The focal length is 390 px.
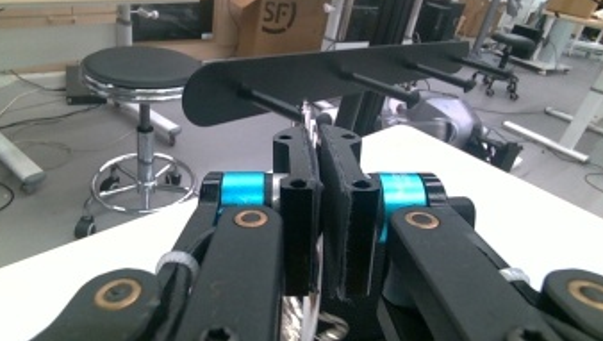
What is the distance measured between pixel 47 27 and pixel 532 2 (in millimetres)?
3989

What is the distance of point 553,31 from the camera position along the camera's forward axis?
13.493 feet

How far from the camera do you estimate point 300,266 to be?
8.8 centimetres

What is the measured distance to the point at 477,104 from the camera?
279.8 cm

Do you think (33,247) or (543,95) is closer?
(33,247)

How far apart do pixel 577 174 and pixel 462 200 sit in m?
2.265

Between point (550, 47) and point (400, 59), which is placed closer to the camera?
point (400, 59)

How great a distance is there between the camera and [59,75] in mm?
2020

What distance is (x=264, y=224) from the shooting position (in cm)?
7.3

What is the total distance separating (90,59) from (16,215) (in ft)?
1.879

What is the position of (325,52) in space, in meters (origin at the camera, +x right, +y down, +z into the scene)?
(0.011, -0.055, 0.181)

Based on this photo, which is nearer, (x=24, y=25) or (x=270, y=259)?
(x=270, y=259)

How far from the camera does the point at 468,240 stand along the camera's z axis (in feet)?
0.228

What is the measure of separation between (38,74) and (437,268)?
246.1 centimetres

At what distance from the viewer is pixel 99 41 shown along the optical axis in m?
1.550

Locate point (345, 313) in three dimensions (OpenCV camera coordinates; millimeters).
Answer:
(29, 95, 262)

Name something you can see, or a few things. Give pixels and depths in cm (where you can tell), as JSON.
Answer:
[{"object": "peg rack", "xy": [330, 77], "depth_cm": 18.9}, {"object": "thin key ring", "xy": [311, 122]}]

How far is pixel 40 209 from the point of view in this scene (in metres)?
1.180
